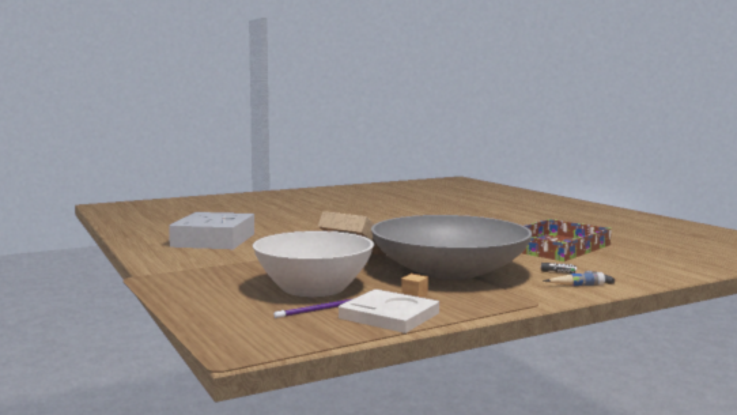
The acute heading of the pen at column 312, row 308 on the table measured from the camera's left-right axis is 31 degrees.
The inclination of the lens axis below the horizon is 10 degrees.
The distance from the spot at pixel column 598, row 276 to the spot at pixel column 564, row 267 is 6.9 centimeters.
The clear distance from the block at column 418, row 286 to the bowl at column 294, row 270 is 5.3 centimeters.
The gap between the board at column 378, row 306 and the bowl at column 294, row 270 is 3.7 centimeters.
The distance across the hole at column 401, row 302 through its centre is 4.1 centimeters.
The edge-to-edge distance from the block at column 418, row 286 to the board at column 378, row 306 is 3.4 centimeters.
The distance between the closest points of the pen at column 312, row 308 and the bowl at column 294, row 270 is 3.1 centimeters.
